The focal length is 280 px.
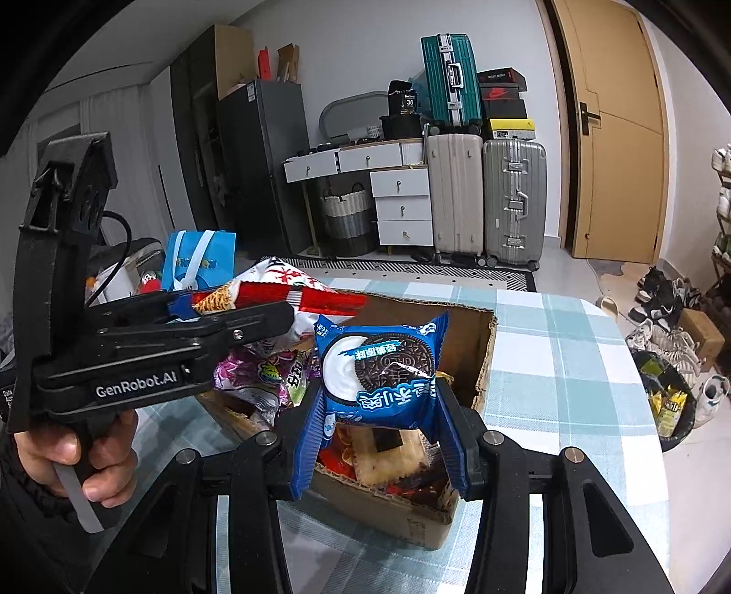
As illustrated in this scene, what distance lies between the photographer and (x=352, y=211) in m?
1.721

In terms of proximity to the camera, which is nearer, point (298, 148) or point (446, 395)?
point (446, 395)

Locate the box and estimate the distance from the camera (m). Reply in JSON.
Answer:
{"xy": [411, 521], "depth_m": 0.100}

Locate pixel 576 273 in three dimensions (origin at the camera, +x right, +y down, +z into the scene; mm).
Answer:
(1193, -259, 1376)

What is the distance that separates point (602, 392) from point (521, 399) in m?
0.100

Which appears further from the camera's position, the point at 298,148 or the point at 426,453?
the point at 298,148

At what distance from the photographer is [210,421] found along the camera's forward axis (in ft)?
0.870

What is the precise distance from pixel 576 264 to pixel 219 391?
194.6 centimetres

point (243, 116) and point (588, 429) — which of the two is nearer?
point (588, 429)

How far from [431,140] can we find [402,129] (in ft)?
0.657

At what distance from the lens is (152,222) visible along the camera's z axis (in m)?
2.166

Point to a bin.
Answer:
(672, 402)

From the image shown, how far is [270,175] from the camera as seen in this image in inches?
65.63

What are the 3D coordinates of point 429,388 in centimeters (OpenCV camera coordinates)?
(1.9, 2.7, 10.4)

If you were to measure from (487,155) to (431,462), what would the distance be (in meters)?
1.520

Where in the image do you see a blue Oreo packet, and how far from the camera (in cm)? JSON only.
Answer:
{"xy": [379, 370], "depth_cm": 10.6}

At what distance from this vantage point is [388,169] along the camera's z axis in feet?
4.845

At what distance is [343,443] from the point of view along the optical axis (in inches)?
7.05

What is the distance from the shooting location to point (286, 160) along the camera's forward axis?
1.605 meters

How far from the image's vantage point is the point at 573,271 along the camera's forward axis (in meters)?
1.403
